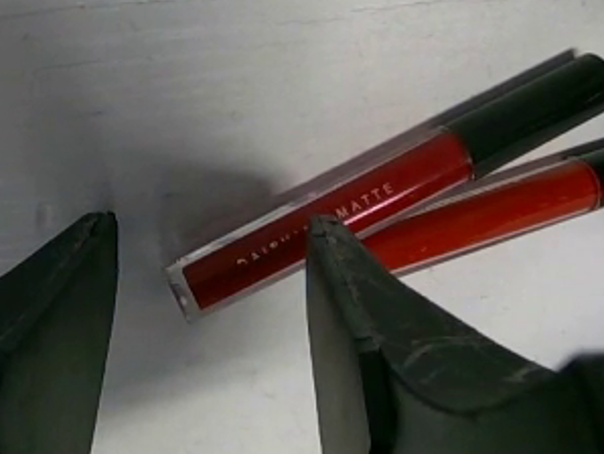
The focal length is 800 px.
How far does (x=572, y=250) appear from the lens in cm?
22.1

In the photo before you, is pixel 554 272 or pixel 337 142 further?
pixel 554 272

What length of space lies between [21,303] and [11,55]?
0.047 m

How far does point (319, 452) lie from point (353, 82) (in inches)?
4.31

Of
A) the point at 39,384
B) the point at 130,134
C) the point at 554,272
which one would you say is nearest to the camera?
the point at 39,384

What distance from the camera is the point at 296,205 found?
0.164 meters

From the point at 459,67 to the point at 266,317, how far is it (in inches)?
2.72

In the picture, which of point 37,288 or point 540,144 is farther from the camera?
point 540,144

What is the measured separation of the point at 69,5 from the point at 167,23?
1.7cm

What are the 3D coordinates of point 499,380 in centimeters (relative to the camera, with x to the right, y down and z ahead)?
(1.8, 1.4, 7.6)

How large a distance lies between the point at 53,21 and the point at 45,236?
42 millimetres

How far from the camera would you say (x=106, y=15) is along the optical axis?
0.127 meters

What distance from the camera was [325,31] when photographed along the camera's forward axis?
148 mm

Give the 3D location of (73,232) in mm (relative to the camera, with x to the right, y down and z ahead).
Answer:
(-38, 1, 130)

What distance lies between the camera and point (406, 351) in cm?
8.6

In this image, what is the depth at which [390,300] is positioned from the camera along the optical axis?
0.102 meters

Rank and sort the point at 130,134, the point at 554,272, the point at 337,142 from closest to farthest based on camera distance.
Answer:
the point at 130,134 → the point at 337,142 → the point at 554,272

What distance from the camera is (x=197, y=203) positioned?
0.157 meters

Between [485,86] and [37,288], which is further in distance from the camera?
[485,86]

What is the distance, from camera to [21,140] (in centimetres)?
13.3

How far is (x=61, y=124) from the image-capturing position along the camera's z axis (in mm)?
134

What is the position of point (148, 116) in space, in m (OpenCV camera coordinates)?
(-0.028, -0.020, 0.141)

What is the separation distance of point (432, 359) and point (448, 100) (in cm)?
9.9
